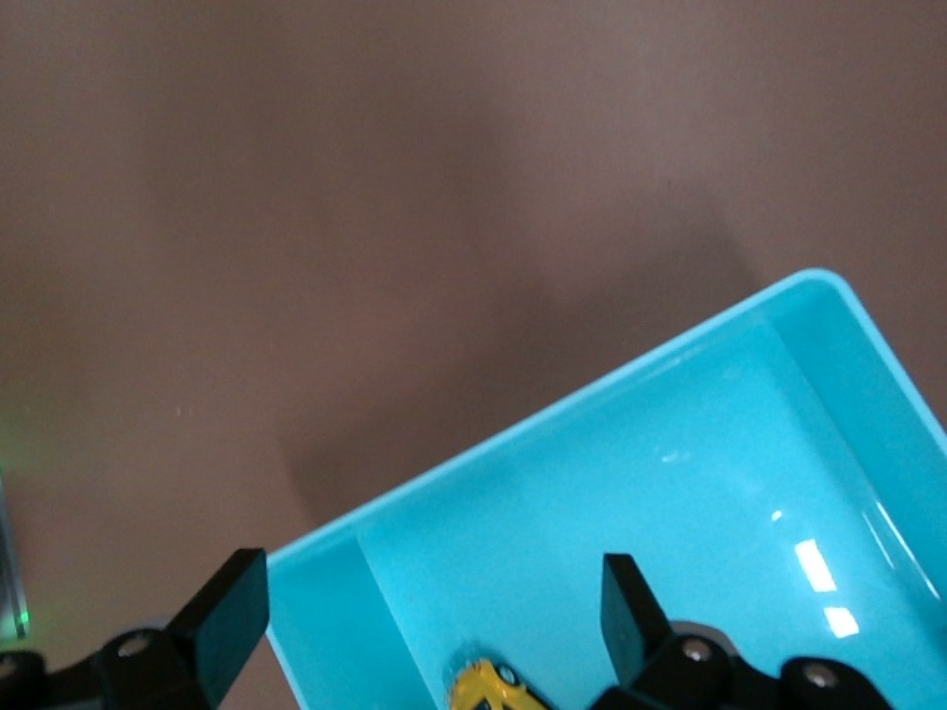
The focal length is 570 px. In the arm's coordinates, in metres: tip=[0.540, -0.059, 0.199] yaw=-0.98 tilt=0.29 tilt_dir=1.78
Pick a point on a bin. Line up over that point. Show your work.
Bin: pixel (710, 444)
Spot straight below the gripper: (543, 449)
Gap right in the image ≈ 0.098 m
Gap up in the image ≈ 0.006 m
Image right, in the arm's axes = (cos(yaw), sin(yaw)) = (cos(-0.98), sin(-0.98)) = (0.557, -0.830)
Image up, in the arm's axes = (-sin(yaw), cos(yaw)) = (0.830, 0.557)
Move = gap right × image right + gap up × image up = 0.098 × (0.557, -0.830) + 0.006 × (0.830, 0.557) = (0.060, -0.078) m
New position = tip + move = (0.540, -0.059) + (0.060, -0.078) = (0.600, -0.137) m
Length of the move = √(0.060² + (-0.078)²) = 0.098 m
Already lined up (within 0.02 m)? 0.098 ≥ 0.02, so no
